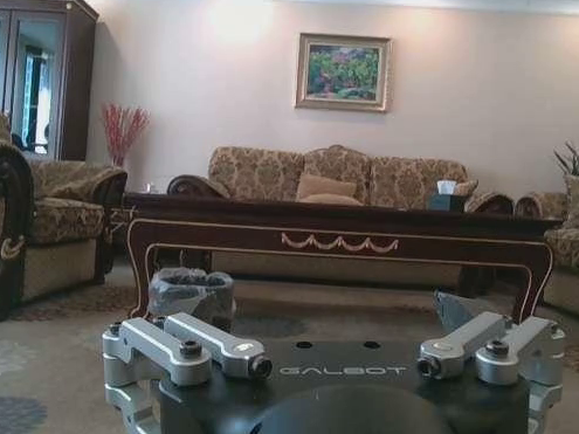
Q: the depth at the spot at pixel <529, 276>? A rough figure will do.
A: It's about 1.8 meters away.
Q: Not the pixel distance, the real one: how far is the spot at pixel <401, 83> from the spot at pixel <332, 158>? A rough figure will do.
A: 1.0 meters
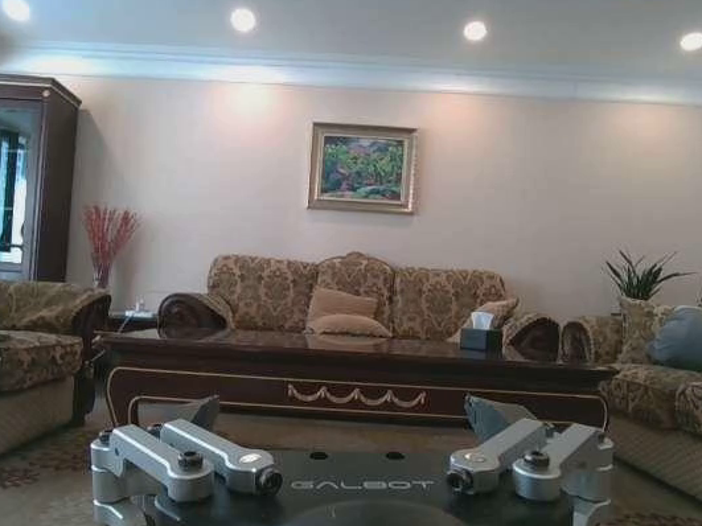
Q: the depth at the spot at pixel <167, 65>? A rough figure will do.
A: It's about 4.0 meters away.
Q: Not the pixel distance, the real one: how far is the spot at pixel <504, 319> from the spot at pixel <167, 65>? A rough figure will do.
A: 3.1 meters
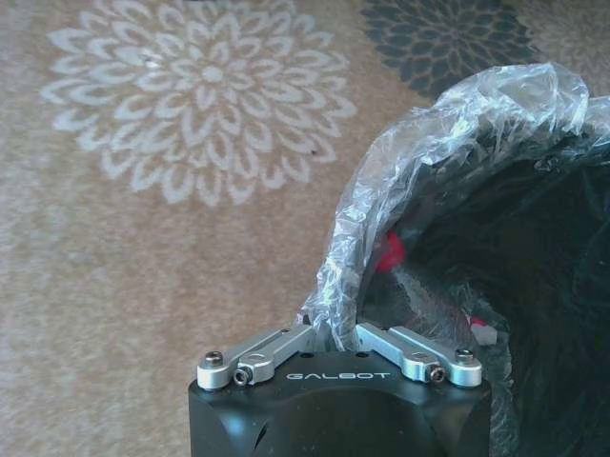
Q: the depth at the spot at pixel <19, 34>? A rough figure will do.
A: It's about 0.5 meters away.
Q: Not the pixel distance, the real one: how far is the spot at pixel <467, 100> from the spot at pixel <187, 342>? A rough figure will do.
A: 0.4 meters
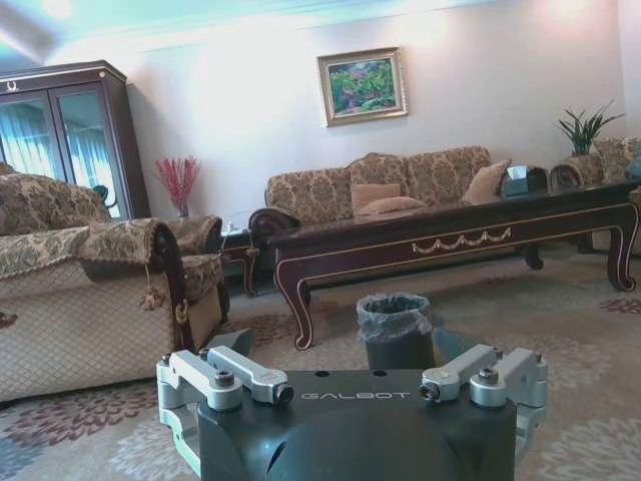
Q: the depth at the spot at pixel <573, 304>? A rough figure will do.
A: It's about 1.8 meters away.
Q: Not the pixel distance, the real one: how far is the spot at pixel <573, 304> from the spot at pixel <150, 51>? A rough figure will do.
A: 3.9 meters
